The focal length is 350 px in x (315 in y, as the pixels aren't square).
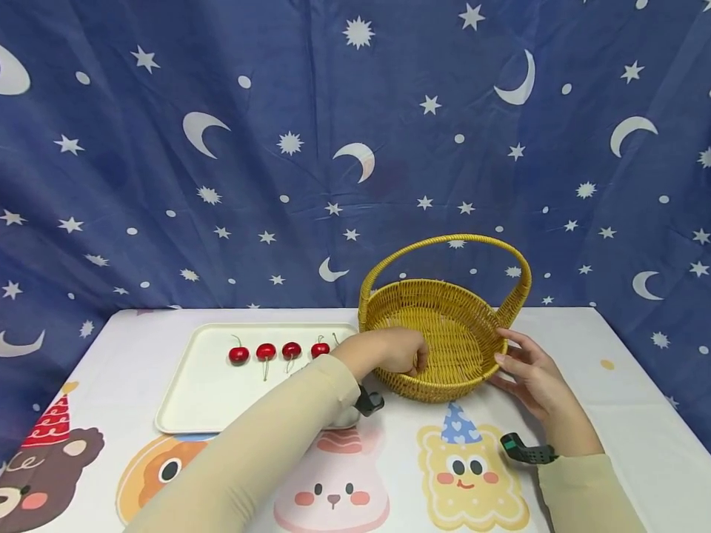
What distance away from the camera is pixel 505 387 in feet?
1.93

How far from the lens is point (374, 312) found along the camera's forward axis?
68.2 cm

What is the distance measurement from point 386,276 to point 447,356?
0.20 metres

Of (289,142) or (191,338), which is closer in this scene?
(289,142)

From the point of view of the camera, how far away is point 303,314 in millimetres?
695

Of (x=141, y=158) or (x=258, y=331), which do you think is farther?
(x=258, y=331)

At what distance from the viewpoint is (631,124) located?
1.665ft

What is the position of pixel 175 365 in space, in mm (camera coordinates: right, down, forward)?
(-295, 182, 598)

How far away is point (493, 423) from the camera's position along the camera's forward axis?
54.8 centimetres

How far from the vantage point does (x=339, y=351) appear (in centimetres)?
46.9

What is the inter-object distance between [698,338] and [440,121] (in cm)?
57.6

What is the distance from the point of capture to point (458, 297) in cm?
69.3

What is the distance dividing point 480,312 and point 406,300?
0.484ft

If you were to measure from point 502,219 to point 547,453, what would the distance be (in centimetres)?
39.4

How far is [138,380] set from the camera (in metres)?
0.58

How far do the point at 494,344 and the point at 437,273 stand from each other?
17.9 cm

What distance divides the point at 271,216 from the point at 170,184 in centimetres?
14.8

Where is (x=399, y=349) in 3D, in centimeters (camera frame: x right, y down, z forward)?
(6.3, 13.1, 49.5)

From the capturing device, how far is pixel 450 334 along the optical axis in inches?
26.82

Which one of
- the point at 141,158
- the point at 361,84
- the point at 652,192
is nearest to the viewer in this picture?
the point at 361,84

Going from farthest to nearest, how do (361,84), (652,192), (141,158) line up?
(652,192) → (141,158) → (361,84)

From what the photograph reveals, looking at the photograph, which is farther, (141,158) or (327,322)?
(327,322)

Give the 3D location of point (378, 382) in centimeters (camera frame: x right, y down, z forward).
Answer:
(3.9, 21.7, 59.4)
